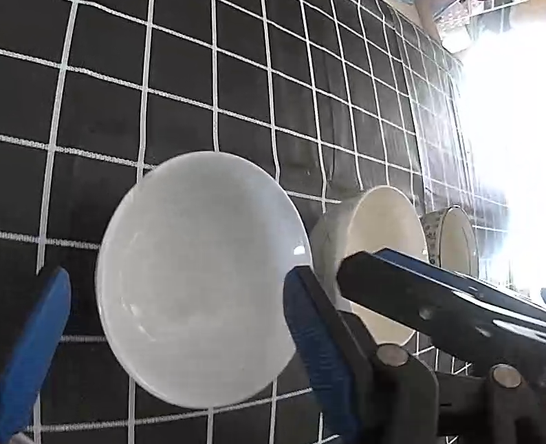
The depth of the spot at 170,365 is 18 centimetres.
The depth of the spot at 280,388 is 27 centimetres.
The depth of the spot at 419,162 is 46 centimetres.
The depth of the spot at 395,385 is 8 centimetres.
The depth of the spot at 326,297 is 11 centimetres.
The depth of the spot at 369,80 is 41 centimetres.
